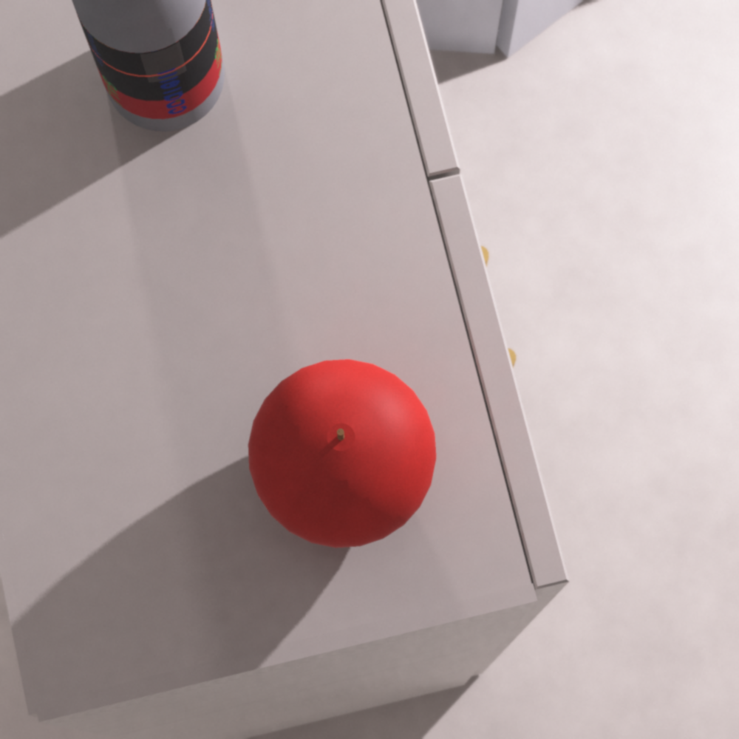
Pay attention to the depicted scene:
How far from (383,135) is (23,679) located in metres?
0.267

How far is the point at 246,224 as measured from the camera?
777mm

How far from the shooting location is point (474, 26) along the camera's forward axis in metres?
1.396

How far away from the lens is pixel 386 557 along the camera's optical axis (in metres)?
0.746

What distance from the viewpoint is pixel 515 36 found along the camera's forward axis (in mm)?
1405

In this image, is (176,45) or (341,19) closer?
(176,45)

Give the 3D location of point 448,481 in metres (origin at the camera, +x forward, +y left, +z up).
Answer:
(0.753, -0.032, -0.045)

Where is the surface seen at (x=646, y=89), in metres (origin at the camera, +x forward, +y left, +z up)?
(1.437, -0.213, 0.216)

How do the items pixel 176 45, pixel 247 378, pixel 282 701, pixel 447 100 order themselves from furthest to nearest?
1. pixel 447 100
2. pixel 282 701
3. pixel 247 378
4. pixel 176 45

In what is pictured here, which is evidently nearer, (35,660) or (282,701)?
(35,660)

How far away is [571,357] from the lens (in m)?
1.391

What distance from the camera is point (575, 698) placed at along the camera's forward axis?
1336 mm

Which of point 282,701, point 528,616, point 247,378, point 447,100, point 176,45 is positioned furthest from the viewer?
point 447,100

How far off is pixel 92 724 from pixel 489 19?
2.395ft

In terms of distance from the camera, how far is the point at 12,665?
134.2cm

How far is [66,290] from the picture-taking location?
30.34 inches

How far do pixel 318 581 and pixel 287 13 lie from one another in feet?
0.796

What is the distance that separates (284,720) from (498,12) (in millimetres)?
535

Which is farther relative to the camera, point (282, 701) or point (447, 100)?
point (447, 100)

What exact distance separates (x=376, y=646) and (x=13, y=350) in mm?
192

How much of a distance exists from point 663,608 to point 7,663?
1.556ft

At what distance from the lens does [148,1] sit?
2.215 ft

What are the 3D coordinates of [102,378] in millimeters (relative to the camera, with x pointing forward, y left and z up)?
(763, 109, -4)
